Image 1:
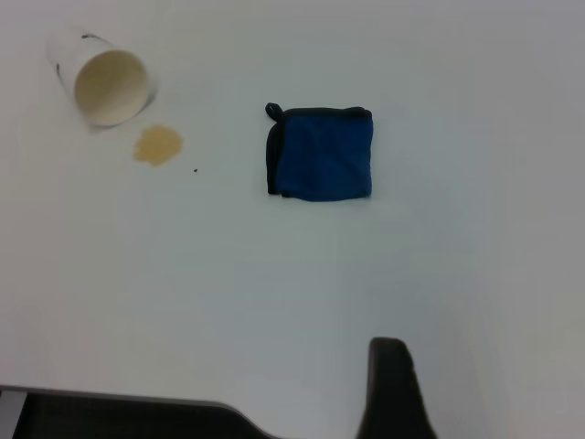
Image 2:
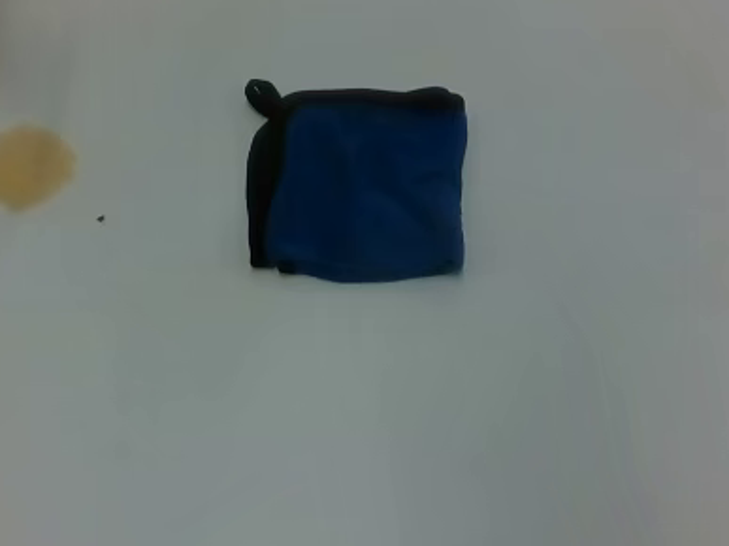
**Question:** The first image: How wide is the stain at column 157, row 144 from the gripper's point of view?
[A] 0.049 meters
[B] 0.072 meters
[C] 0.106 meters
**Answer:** [A] 0.049 meters

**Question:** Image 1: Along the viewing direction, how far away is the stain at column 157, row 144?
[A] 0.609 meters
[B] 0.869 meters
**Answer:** [A] 0.609 meters

